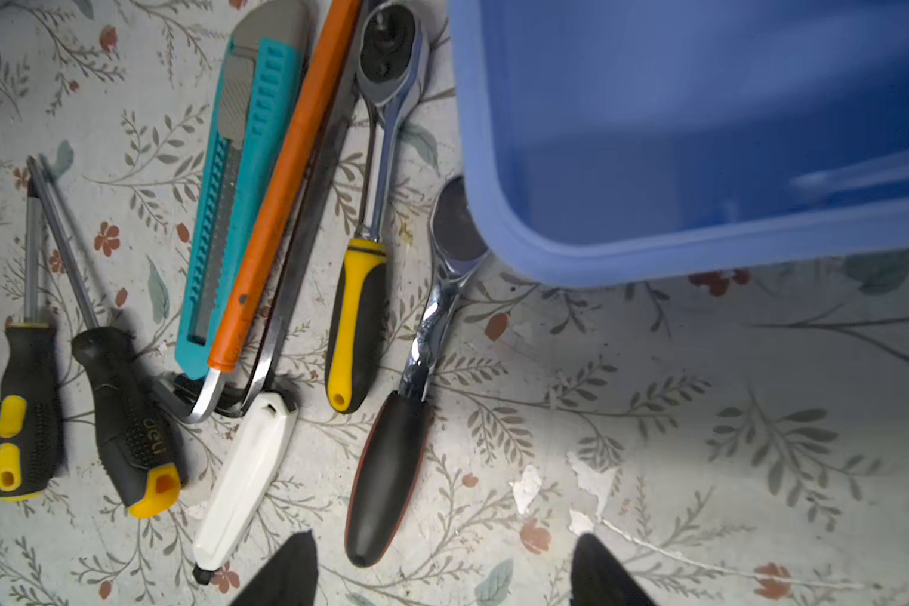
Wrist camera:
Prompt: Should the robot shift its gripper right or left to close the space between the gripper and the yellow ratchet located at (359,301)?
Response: left

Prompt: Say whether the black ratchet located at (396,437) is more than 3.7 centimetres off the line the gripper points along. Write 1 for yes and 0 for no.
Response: 0

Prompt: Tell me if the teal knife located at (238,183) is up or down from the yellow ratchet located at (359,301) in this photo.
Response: up

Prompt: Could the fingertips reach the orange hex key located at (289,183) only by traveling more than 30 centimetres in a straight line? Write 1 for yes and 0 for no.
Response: 0

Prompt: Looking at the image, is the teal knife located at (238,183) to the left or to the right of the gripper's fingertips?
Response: left

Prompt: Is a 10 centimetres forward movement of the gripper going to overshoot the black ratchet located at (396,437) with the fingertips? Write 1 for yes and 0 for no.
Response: 1

